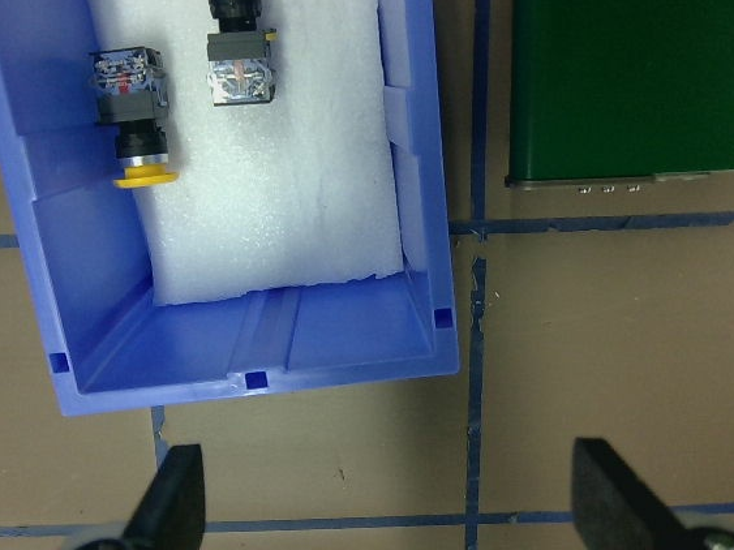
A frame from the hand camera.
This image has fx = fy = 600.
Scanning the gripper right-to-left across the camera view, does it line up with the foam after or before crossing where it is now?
after
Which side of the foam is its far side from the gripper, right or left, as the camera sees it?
left
